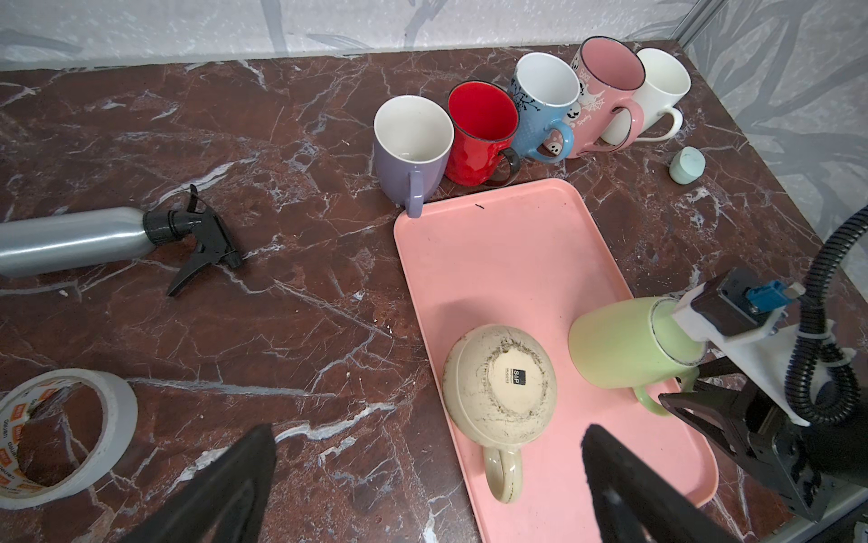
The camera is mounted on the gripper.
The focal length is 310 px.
Figure out whether the green mug at x=631, y=347 lies left or right of the hand.
right

What translation of the gripper, in its own frame, lands the fingertips on the handle at x=502, y=460? (Unit: millimeters)
right by 59 / down by 156 / forward by 97

What's the left-right separation from the fingertips to the pink tray at x=504, y=253? (Unit: millimeters)
right by 97

How far past the fingertips, in the pointing direction, is the pink tray at x=504, y=253? (Unit: millimeters) Digits only.
293

How far should the end effector advance along its axis to be level with the green mug at x=631, y=347? (Unit: millimeters) Digits only.
160

